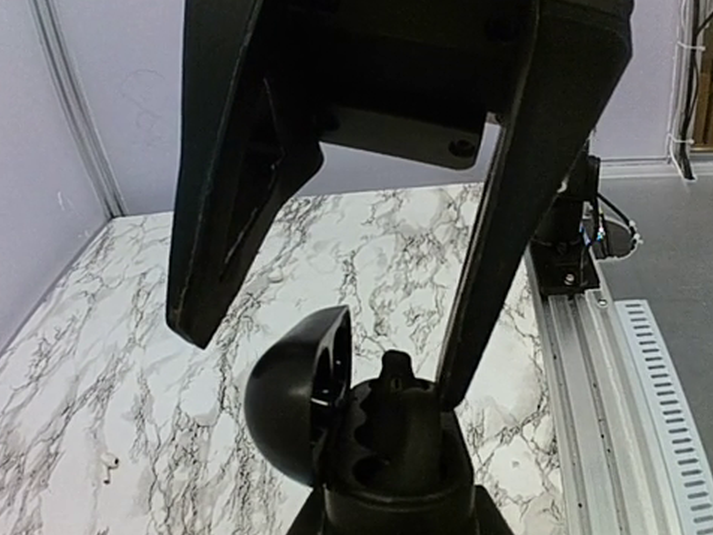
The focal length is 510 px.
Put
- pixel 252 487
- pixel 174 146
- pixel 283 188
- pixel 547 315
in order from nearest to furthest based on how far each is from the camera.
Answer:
pixel 283 188 → pixel 252 487 → pixel 547 315 → pixel 174 146

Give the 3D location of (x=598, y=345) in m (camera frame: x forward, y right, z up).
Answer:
(0.450, 0.234, -0.078)

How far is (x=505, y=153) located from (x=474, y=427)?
362 mm

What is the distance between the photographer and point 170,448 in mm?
442

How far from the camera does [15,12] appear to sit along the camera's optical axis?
64.1 cm

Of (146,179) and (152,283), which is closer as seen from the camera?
(152,283)

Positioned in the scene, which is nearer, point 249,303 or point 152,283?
point 249,303

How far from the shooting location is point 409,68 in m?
0.122

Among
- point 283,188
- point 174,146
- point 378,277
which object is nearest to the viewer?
point 283,188

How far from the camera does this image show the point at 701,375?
1.278 feet

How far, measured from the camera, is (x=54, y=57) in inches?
29.01

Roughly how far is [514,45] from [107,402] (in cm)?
55.0

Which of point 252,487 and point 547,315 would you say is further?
point 547,315

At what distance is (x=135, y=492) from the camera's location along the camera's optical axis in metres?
0.405

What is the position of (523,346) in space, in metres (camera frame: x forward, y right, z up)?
(0.464, 0.159, -0.077)

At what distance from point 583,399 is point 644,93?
1.669 feet

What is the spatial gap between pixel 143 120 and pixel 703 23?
0.919 m

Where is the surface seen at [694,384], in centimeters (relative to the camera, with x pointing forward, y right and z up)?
(38.4, 30.7, -11.1)

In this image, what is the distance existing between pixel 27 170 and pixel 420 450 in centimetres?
85.9

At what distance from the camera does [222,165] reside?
0.093 m

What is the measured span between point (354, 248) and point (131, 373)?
0.318 meters

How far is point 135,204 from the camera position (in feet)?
3.056

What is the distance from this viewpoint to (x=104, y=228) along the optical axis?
33.50 inches
